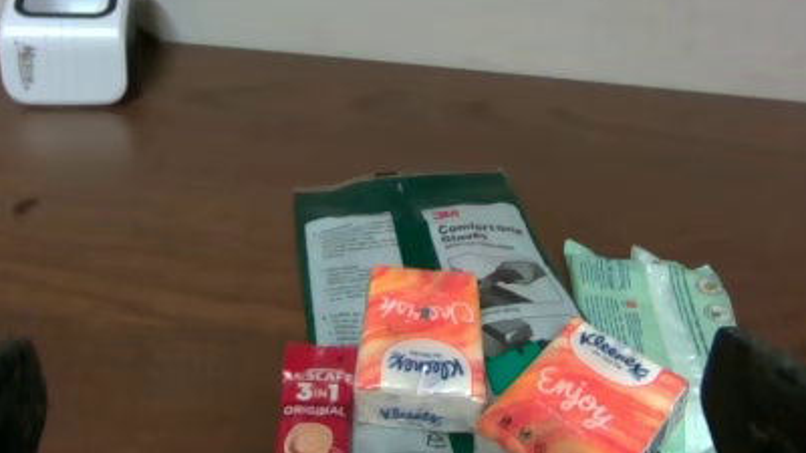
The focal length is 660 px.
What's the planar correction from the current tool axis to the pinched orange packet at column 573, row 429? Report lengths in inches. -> It's 3.0 inches to the right and 4.7 inches down.
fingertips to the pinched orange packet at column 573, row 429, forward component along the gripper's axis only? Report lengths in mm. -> I'd say 102 millimetres.
